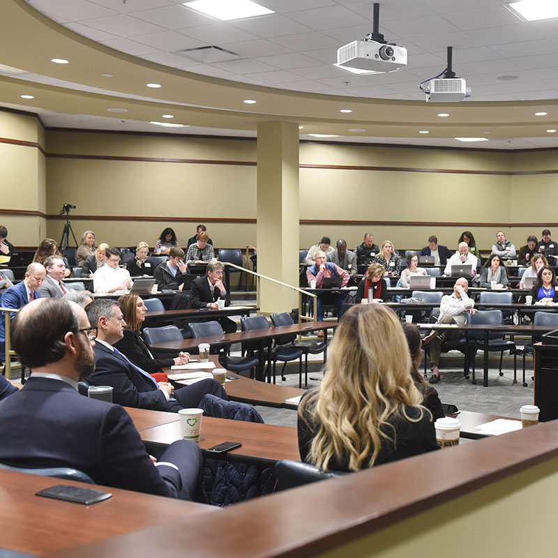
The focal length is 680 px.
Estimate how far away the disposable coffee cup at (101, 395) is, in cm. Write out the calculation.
Opposite edges: (87, 393), (112, 394)
Physical size ≈ 11.6 cm
Size in pixels = √((112 − 87)² + (394 − 393)²) = 25 px
Distance from the camera = focal length × physical size ÷ size in pixels = 680 × 11.6 ÷ 25 = 315.5 cm
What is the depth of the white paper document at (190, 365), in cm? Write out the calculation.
Opposite edges: (172, 366), (216, 367)
Physical size ≈ 31.9 cm
Size in pixels = √((216 − 172)² + (367 − 366)²) = 44 px
Distance from the camera = focal length × physical size ÷ size in pixels = 680 × 31.9 ÷ 44 = 493.0 cm
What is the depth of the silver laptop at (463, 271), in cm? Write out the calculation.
Opposite edges: (450, 271), (472, 271)
Physical size ≈ 35.8 cm
Size in pixels = 472 − 450 = 22 px
Distance from the camera = focal length × physical size ÷ size in pixels = 680 × 35.8 ÷ 22 = 1106.5 cm
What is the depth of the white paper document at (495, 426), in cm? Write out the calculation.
Opposite edges: (477, 432), (520, 420)
Physical size ≈ 21.8 cm
Size in pixels = √((520 − 477)² + (432 − 420)²) = 45 px
Distance from the camera = focal length × physical size ÷ size in pixels = 680 × 21.8 ÷ 45 = 329.4 cm
